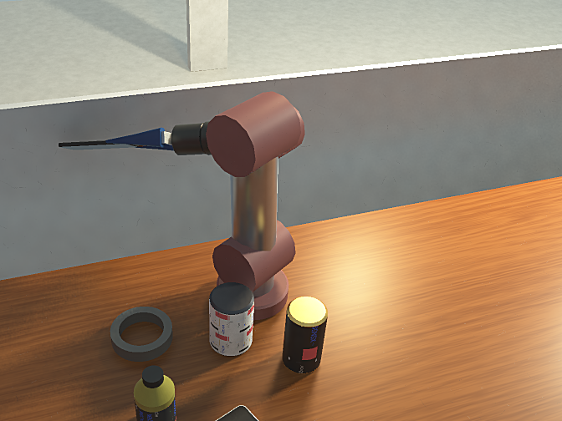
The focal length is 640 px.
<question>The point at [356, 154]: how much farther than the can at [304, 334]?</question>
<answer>0.63 metres.</answer>
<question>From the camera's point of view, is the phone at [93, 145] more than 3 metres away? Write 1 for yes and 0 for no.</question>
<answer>0</answer>
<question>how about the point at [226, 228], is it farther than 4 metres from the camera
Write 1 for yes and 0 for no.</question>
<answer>0</answer>
